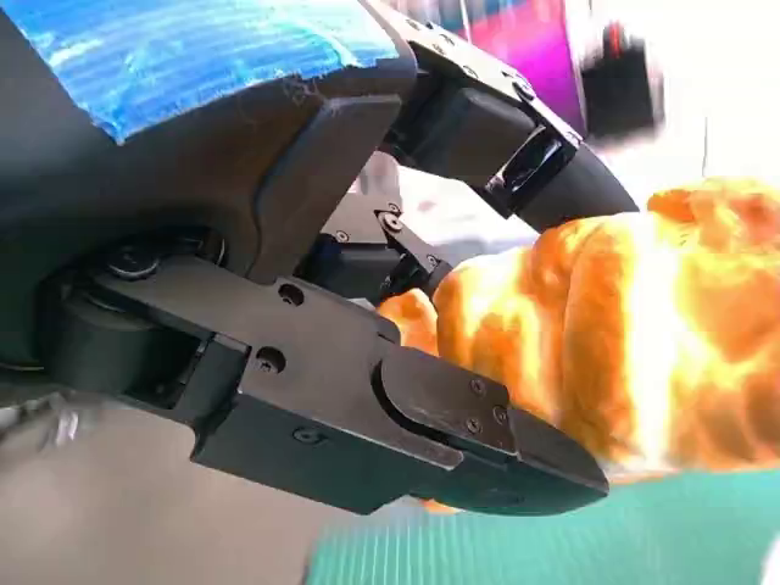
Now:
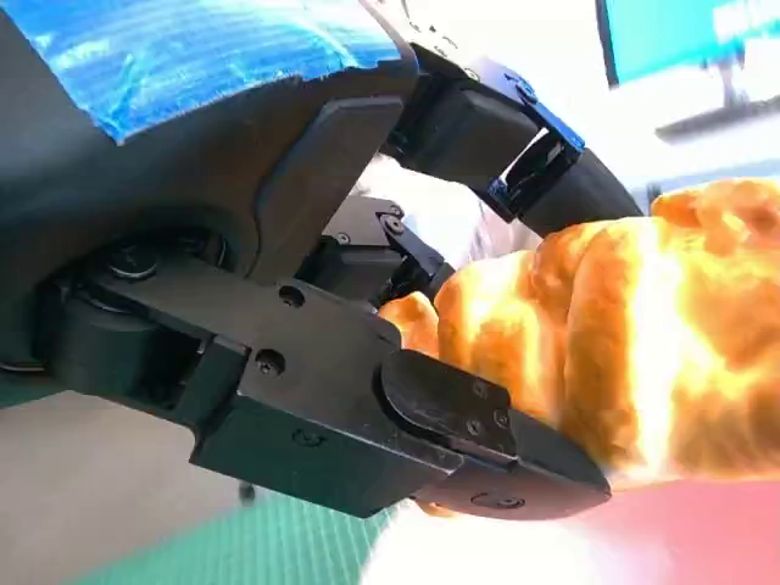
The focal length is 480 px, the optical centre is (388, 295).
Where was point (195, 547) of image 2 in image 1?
[431, 545]
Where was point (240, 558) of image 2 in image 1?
[480, 567]
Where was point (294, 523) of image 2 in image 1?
[532, 543]
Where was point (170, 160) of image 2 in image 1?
on the gripper
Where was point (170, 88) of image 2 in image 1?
moved
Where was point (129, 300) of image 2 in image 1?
on the gripper
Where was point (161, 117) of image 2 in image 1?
moved
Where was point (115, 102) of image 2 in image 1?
moved
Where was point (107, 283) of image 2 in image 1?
on the gripper
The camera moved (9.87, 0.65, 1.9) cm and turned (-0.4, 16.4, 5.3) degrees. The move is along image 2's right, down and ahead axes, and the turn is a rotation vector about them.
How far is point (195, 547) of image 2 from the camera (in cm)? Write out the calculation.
Same point in image 1: (431, 545)
Lens distortion: small
Corrected for the turn = (431, 545) rotated by (0.4, -16.4, -5.3) degrees = (316, 544)
Disparity in x = 316 - 195 = 121 px
Pixels from centre = 316 - 388 = -72 px
Depth = (focal length * move right - pixels from centre * move ahead) / disparity = (480 * 9.87 - (-72) * 1.9) / 121 = (4737.6 - (-136.8)) / 121 = 4874.4 / 121 = 40.3 cm
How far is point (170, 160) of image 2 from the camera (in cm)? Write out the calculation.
Same point in image 1: it moves with the camera, so can't triangulate
Estimated depth: about 5.4 cm
